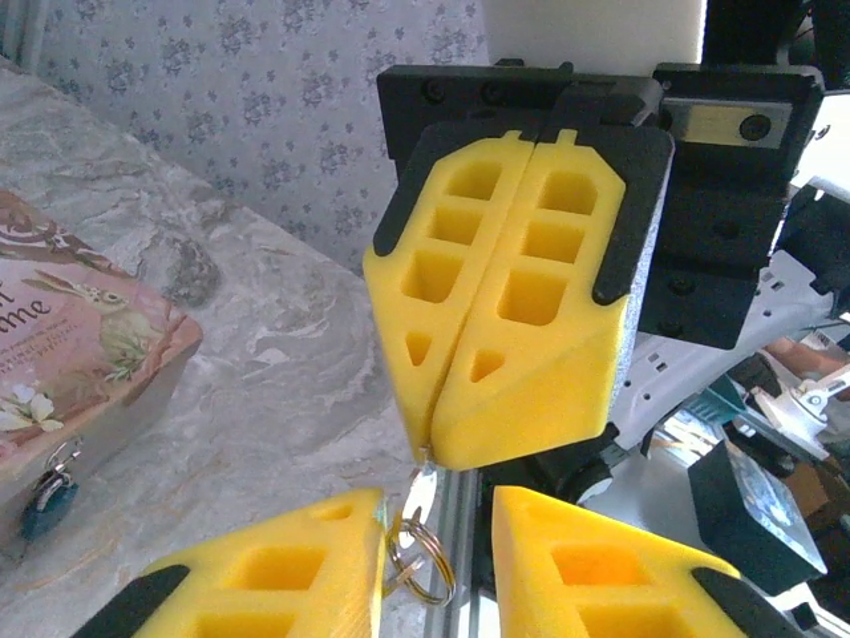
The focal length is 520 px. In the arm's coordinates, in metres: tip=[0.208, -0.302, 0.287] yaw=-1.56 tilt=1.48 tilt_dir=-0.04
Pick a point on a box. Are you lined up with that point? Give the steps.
Box: at (96, 351)
Where the gripper would land, going straight down: (438, 516)
Gap right in the picture ≈ -0.125 m
Gap up in the picture ≈ 0.182 m
Picture right, in the arm's axes = (cos(yaw), sin(yaw)) = (cos(-1.56), sin(-1.56)) = (0.011, -1.000)
Picture up, in the arm's axes = (-sin(yaw), cos(yaw)) = (1.000, 0.011)
Move = gap right × picture right + gap up × picture up = -0.125 × (0.011, -1.000) + 0.182 × (1.000, 0.011) = (0.181, 0.127) m
New position = tip + move = (0.208, -0.302) + (0.181, 0.127) = (0.389, -0.175) m
Distance to move = √(0.181² + 0.127²) = 0.221 m
Lined up (within 0.02 m)? 0.221 ≥ 0.02, so no
